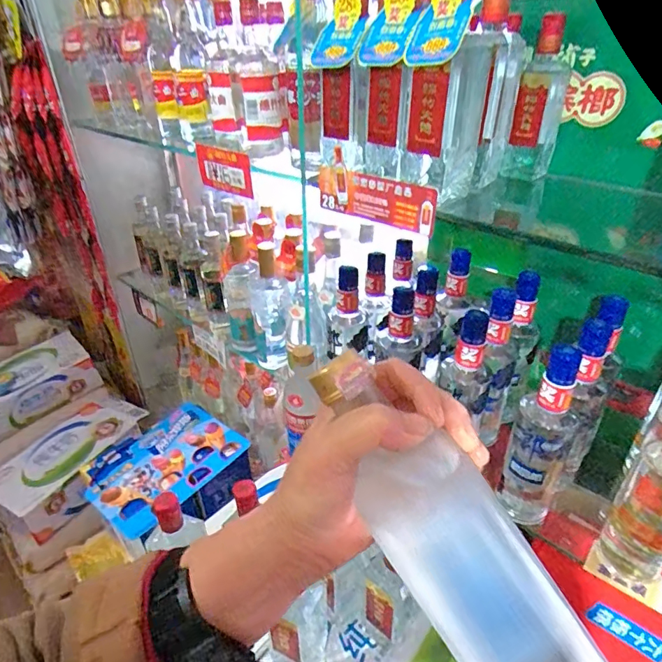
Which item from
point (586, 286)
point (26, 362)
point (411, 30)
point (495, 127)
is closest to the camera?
point (411, 30)

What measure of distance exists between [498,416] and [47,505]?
3.344 feet

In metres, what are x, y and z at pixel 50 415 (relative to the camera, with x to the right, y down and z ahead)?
(-0.749, 0.226, 1.261)

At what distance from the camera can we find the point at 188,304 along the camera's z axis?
3.460 ft

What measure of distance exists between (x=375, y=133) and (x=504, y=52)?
0.166 metres

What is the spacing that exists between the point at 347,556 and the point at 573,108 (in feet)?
2.072

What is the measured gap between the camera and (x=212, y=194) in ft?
3.680

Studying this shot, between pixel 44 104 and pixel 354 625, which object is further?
pixel 44 104

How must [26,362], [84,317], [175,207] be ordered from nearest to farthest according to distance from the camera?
[175,207] → [26,362] → [84,317]

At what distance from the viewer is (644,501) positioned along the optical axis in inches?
20.74

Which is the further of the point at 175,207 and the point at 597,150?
the point at 175,207

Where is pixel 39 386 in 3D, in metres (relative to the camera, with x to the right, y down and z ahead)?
(-0.779, 0.148, 1.262)

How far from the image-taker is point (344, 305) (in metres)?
0.734

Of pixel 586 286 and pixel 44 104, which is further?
pixel 44 104

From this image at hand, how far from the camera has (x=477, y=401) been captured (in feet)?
2.029

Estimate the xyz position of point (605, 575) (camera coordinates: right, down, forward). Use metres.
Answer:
(0.331, 0.296, 0.579)

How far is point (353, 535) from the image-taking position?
0.268m

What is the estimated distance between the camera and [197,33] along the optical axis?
86.6cm

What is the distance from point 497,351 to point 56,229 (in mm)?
1064

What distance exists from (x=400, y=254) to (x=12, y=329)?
1.245 metres

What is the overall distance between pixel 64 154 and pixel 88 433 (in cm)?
66.8

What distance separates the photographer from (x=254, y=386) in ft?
3.873

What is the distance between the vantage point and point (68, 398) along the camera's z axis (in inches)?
50.79
